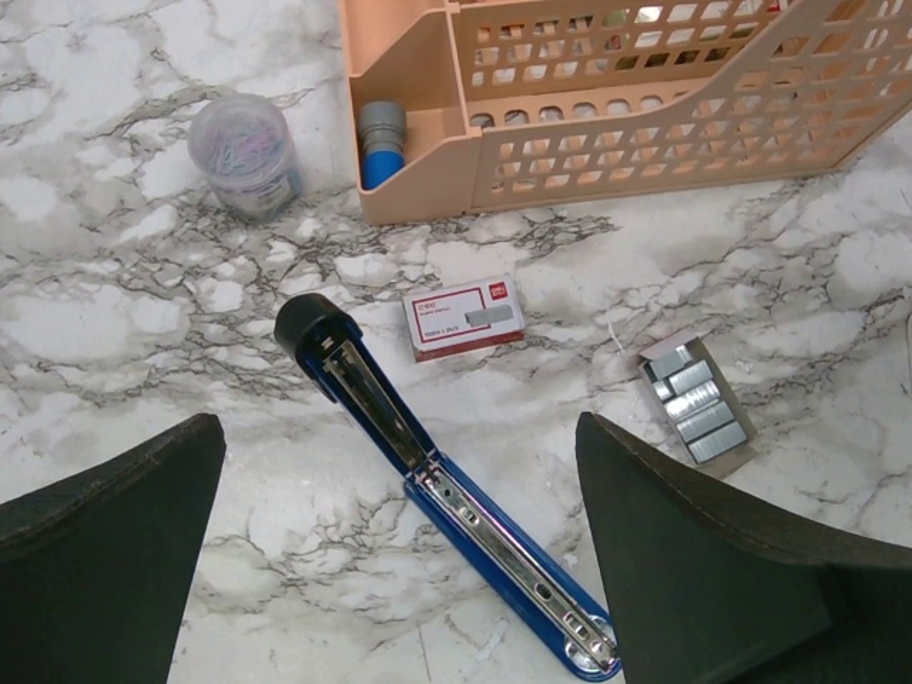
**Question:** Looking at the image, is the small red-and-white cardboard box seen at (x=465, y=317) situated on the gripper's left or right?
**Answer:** right

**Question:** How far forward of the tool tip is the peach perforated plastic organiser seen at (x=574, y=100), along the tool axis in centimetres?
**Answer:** 31.8 centimetres

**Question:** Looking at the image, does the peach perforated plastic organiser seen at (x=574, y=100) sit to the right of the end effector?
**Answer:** yes

